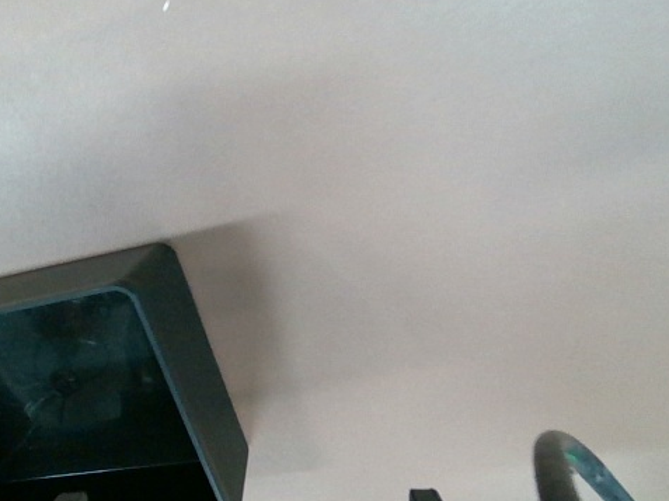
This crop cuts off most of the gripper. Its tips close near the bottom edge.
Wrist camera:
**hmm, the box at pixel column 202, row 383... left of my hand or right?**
Left.

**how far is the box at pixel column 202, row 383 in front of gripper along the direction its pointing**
About 25.3 cm.

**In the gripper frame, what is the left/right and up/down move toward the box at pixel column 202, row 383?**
5.1 cm left, 3.3 cm down.

